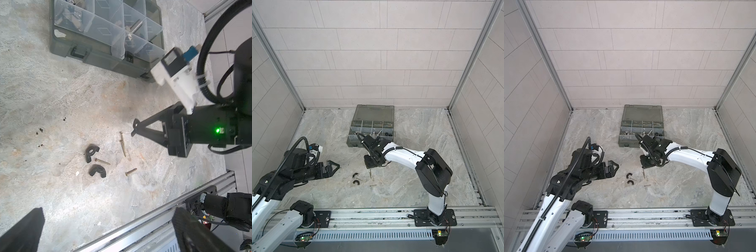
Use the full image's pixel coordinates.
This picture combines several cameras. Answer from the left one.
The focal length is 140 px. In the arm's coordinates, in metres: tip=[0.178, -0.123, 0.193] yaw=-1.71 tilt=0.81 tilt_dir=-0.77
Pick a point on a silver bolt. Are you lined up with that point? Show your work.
Silver bolt: at (133, 27)
Where the gripper would land if lowered vertically: (50, 180)
Offset right in the picture ≈ 0.175 m
Offset up in the picture ≈ 0.350 m
Picture right, in the arm's axes = (cos(yaw), sin(yaw)) = (cos(-1.71), sin(-1.71)) = (-0.139, -0.990)
Picture up, in the arm's axes = (-sin(yaw), cos(yaw)) = (0.990, -0.139)
Move = offset right × picture right + offset up × picture up = 0.175 × (-0.139, -0.990) + 0.350 × (0.990, -0.139) = (0.322, -0.222) m
Goal = tip + move = (0.178, -0.123) + (0.322, -0.222) = (0.500, -0.345) m
Distance to move = √(0.322² + (-0.222)²) = 0.391 m
Lined up (within 0.02 m)? 0.391 ≥ 0.02, so no
